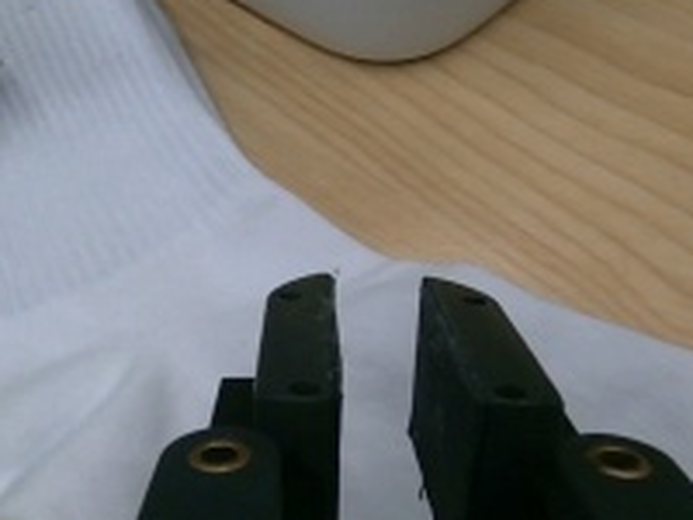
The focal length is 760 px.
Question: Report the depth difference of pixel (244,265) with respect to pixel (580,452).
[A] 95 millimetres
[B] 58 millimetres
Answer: A

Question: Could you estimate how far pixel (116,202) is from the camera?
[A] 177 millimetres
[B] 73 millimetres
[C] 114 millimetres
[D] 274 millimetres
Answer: A

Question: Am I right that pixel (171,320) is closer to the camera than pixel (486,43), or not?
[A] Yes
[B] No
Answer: A

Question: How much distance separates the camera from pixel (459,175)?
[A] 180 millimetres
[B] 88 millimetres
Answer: A

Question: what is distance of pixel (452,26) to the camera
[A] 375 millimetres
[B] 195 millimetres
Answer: B

